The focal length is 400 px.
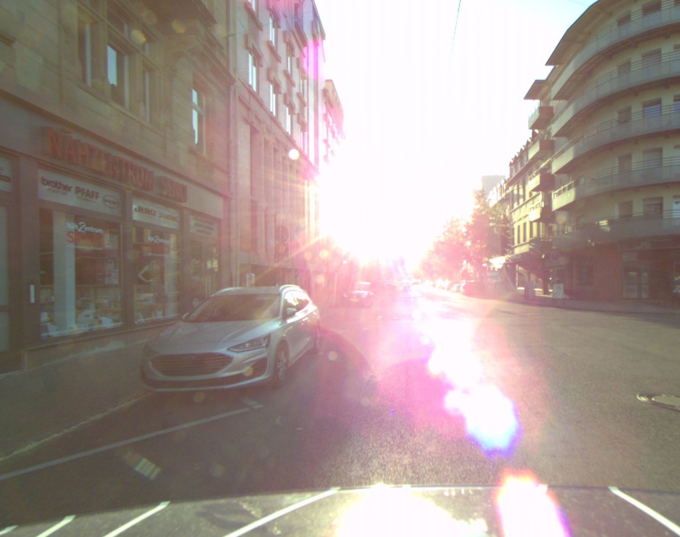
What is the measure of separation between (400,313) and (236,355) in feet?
46.7

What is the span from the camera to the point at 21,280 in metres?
7.61

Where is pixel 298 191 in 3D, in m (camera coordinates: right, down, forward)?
(-2.15, -4.57, 25.00)

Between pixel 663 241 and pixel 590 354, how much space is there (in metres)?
17.6

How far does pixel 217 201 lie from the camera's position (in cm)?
1418

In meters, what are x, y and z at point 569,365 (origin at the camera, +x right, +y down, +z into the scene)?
(4.23, 1.76, 6.70)

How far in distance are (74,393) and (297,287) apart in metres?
18.2

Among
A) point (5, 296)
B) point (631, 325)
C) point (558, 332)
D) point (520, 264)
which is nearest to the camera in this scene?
point (5, 296)

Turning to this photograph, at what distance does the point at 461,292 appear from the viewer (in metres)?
41.7

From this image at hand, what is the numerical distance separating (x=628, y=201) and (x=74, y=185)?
1010 inches

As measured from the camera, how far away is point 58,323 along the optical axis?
8.79m

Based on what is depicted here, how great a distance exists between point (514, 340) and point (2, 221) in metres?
10.3

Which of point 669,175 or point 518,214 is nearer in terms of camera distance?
point 669,175

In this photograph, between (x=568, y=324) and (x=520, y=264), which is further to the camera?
(x=520, y=264)

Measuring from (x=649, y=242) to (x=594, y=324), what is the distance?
12219 mm

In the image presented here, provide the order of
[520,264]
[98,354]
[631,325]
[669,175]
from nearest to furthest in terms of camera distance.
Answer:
[98,354] < [631,325] < [669,175] < [520,264]

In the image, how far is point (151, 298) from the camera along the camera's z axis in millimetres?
11826

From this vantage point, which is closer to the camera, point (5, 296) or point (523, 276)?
point (5, 296)

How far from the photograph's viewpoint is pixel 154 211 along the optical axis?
1145 cm

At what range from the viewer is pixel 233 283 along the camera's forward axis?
15.6 meters

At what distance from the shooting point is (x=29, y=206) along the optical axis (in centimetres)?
775

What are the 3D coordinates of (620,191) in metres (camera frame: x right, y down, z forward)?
(16.94, -4.63, 21.88)

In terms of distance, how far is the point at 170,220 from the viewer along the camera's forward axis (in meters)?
12.3
